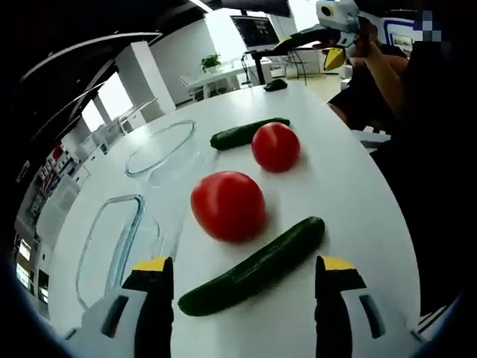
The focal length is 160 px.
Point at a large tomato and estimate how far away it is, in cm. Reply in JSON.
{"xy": [227, 201], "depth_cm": 13.1}
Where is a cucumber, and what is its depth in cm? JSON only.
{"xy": [273, 261], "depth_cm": 11.4}
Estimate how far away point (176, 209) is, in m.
0.221
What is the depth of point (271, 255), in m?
0.116
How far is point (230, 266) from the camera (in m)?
0.146
